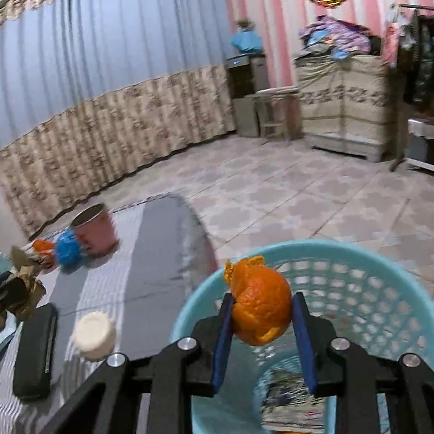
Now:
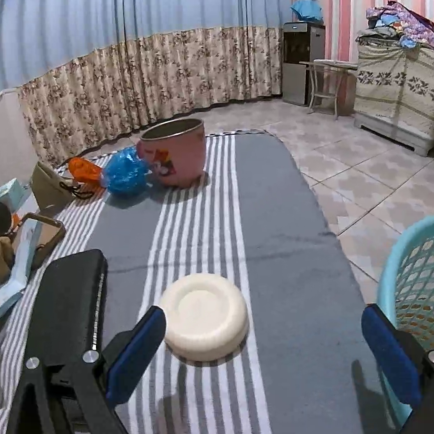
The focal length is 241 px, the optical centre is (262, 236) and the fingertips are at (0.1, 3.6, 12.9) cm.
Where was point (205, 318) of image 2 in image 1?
[92, 335]
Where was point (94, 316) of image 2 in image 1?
[48, 342]
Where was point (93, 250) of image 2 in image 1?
[49, 304]
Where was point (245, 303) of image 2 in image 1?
[113, 326]
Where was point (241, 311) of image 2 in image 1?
[109, 330]
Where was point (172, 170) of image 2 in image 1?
[90, 245]
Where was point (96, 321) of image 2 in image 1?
[50, 344]
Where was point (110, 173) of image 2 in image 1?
[58, 251]
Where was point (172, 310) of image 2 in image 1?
[79, 331]
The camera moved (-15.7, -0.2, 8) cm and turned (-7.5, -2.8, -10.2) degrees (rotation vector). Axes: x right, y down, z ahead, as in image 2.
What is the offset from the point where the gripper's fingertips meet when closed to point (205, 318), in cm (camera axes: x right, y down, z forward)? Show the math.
Match in image 1: (92, 335)
Lens distortion: too large to triangulate
Depth ≈ 13.9 cm
Right of the camera ≈ -3.5 cm
Down from the camera ≈ 5.1 cm
From the fingertips = (right, down, depth) - fingertips = (-3.5, 5.1, 13.9) - (0.1, 3.6, 12.9) = (-3.6, 1.5, 1.0) cm
Would the fingertips close on that exact spot? maybe
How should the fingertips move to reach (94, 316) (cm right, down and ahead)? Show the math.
Match in image 1: (48, 342)
Lens distortion: too large to triangulate
Depth ≈ 14.0 cm
Right of the camera ≈ -12.5 cm
Down from the camera ≈ 6.0 cm
From the fingertips = (right, down, depth) - fingertips = (-12.5, 6.0, 14.0) - (0.1, 3.6, 12.9) = (-12.6, 2.4, 1.1) cm
Would the fingertips close on that exact spot? no
